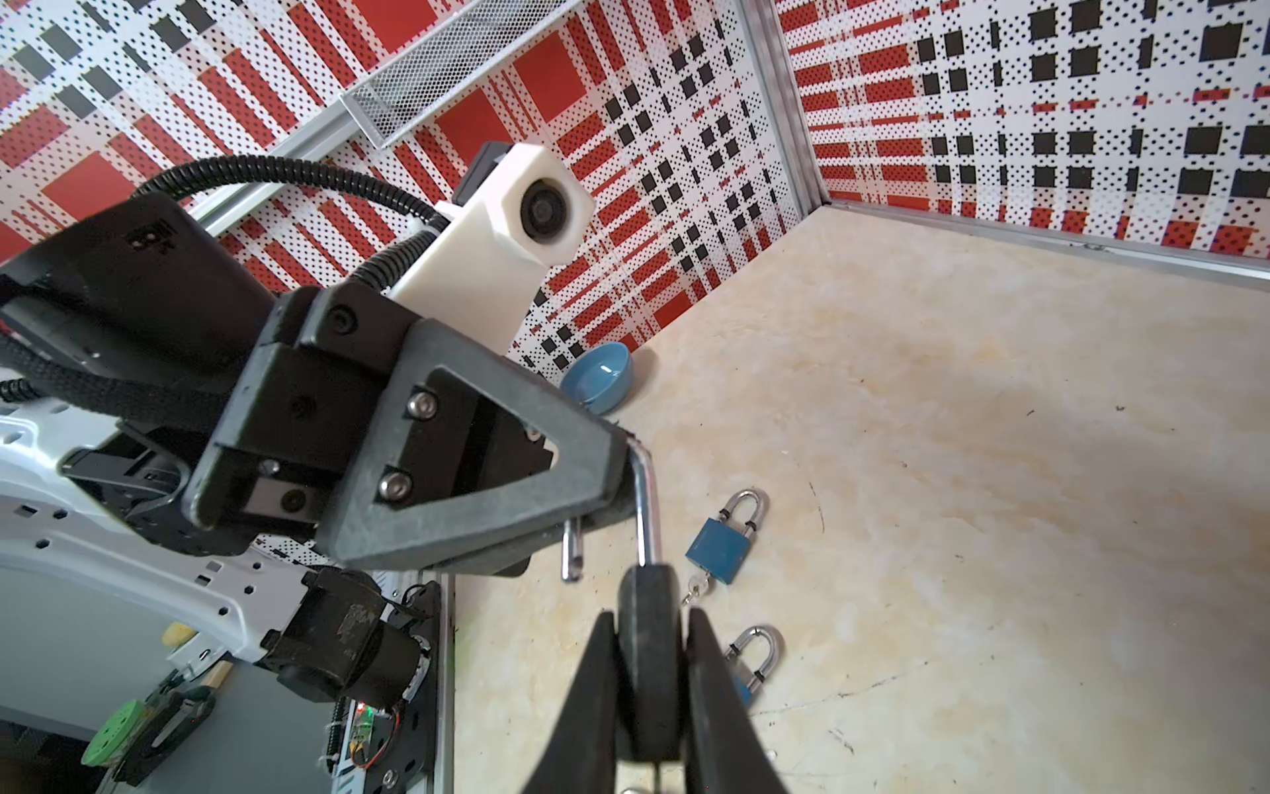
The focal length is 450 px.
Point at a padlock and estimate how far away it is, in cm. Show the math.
Pixel: (721, 547)
Opposite edges: (705, 573), (753, 487)
Span in pixels = sqrt((753 - 705)**2 + (573 - 487)**2) = 98 px
Actual span ~ 8.6 cm
Depth = focal length * actual span / span in pixels = 450 * 8.6 / 98 = 39.5 cm
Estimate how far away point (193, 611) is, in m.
0.329
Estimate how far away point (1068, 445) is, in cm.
31.0
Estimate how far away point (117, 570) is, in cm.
30.8
